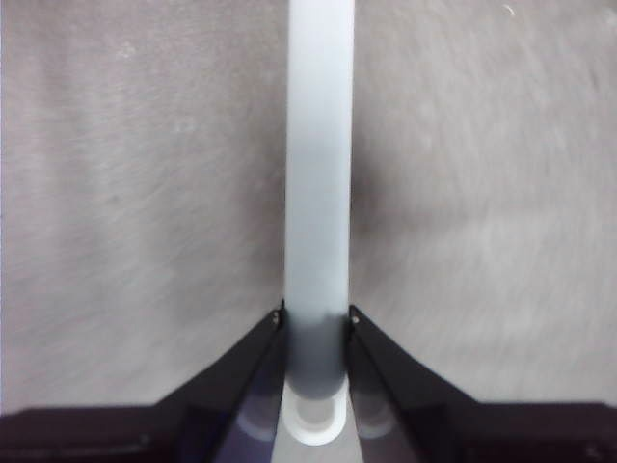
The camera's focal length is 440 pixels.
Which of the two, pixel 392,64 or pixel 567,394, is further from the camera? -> pixel 392,64
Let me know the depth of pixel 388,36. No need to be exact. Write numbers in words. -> three hundred twenty-five millimetres
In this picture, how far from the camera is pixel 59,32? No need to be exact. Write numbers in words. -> three hundred twenty-one millimetres
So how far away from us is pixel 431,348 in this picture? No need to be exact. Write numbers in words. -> two hundred sixty-three millimetres
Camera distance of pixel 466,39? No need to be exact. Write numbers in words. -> three hundred twenty-four millimetres
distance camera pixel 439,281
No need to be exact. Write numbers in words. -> two hundred seventy-four millimetres
